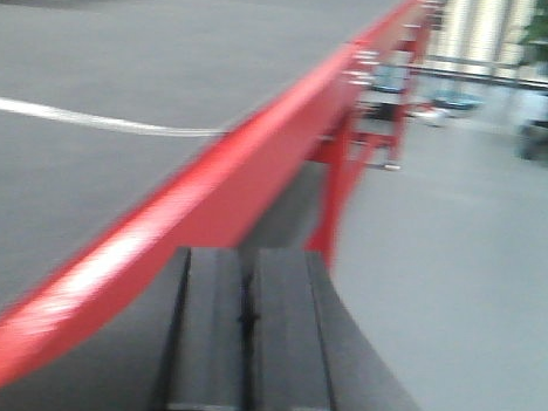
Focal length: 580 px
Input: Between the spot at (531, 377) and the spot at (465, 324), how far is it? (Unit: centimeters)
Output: approx 21.0 cm
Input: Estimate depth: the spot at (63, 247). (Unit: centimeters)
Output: 37.5 cm.
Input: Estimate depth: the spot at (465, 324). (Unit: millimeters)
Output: The camera is 1642 mm from the spot at (465, 324).
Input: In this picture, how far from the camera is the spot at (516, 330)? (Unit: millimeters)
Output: It's 1633 mm away.
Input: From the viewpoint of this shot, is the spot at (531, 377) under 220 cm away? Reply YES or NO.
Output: YES
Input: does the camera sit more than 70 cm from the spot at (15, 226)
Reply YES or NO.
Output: NO
